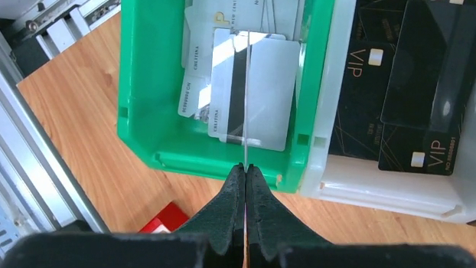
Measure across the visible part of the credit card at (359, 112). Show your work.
Actual span ≈ 8.3 cm
Edges: (353, 156), (370, 42)
Apparent span = sqrt((370 - 353)^2 + (156 - 42)^2) = 115 px
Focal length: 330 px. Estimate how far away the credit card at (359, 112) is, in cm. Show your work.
Depth = focal length * actual span / apparent span = 330 * 8.3 / 115 = 23.8 cm
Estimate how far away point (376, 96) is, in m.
0.237
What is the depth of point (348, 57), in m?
0.234
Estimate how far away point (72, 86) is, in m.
0.296
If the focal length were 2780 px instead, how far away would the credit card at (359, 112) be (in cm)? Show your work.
Depth = focal length * actual span / apparent span = 2780 * 8.3 / 115 = 200.6 cm
